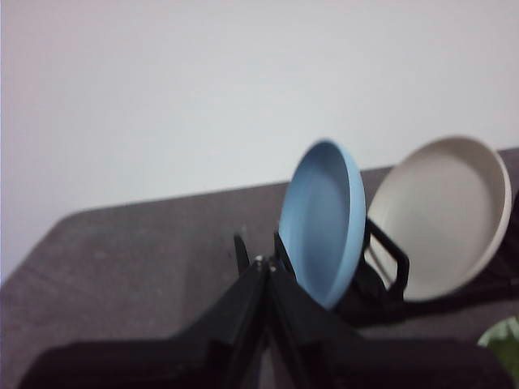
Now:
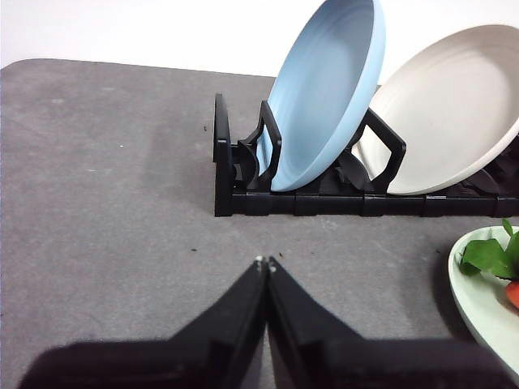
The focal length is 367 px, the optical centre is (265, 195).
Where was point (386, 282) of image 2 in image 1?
out of view
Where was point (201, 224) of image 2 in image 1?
hidden
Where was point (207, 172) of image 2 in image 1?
hidden
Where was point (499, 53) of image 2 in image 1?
[472, 155]
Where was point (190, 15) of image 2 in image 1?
[201, 150]
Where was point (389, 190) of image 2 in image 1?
[405, 299]
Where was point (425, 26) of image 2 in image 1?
[409, 111]
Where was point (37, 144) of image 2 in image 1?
[89, 306]
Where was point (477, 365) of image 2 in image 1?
on the gripper
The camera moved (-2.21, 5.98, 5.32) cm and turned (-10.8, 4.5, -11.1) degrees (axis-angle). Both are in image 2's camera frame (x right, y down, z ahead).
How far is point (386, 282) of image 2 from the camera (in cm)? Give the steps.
Same point in image 1: out of view, so can't triangulate
Estimated depth: about 29.5 cm
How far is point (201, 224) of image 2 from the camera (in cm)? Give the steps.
Same point in image 1: hidden, so can't triangulate
Estimated depth: about 32.8 cm
